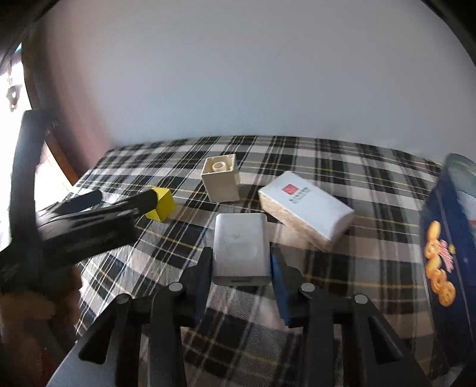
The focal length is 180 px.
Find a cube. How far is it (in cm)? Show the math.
Position in the image: (164, 205)
Edges: (157, 221), (166, 188)
Size in pixels = √((166 - 157)² + (221 - 188)²) = 34 px
Actual size ≈ 3.7 cm
Depth = focal length · actual size / size in pixels = 180 · 3.7 / 34 = 19.6 cm
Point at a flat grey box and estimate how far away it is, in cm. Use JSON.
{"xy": [239, 247], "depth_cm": 11.1}
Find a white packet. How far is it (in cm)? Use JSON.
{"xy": [306, 205], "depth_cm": 14.1}
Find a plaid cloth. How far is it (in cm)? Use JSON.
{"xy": [342, 155], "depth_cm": 22.5}
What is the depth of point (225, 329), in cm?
10.7
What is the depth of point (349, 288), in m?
0.110
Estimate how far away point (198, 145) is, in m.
0.309
